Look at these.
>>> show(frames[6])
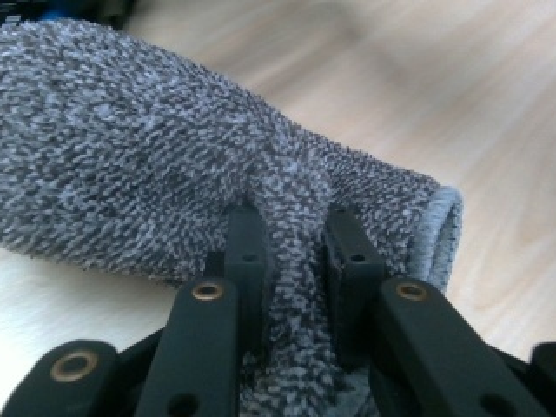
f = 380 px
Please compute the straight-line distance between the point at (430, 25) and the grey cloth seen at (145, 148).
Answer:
19.0 centimeters
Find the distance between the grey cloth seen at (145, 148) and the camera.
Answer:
8.4 centimeters
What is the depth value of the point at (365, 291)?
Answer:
7.5 centimeters
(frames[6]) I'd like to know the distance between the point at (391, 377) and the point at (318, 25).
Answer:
16.7 centimeters
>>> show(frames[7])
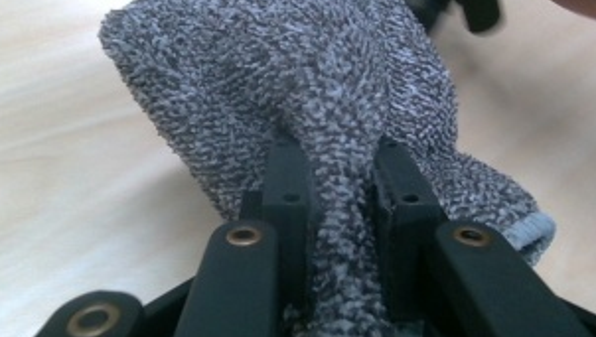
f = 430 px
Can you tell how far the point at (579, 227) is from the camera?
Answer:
24.3 centimeters
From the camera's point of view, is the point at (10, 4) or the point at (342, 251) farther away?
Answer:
The point at (10, 4)
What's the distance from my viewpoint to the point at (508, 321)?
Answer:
5.4 centimeters
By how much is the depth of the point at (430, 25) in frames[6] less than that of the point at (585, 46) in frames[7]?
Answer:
11.6 centimeters
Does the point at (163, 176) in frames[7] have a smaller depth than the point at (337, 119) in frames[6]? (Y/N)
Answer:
N
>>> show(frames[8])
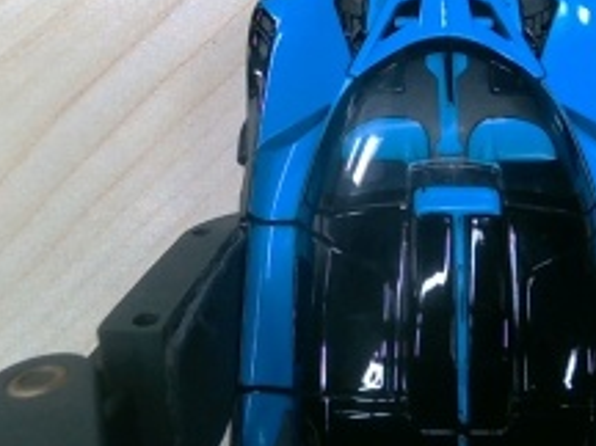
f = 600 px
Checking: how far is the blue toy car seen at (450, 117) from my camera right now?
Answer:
8.2 centimeters
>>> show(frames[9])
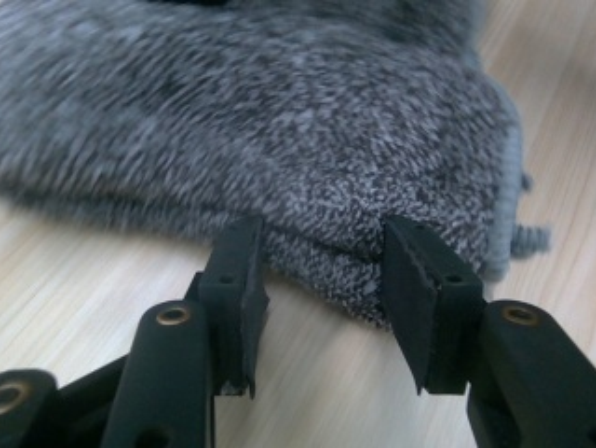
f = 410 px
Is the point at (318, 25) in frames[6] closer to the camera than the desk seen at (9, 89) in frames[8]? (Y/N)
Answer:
N
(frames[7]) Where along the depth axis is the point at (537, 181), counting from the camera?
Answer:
25.2 centimeters
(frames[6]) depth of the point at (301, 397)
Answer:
7.3 centimeters
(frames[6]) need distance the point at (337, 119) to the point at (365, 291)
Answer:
10.6 centimeters
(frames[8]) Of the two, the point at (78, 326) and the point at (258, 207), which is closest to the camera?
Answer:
The point at (258, 207)
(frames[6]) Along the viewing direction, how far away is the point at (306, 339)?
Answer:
7.8 centimeters
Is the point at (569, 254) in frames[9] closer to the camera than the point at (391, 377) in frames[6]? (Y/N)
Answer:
N
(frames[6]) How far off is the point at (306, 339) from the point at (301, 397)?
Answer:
1.1 centimeters
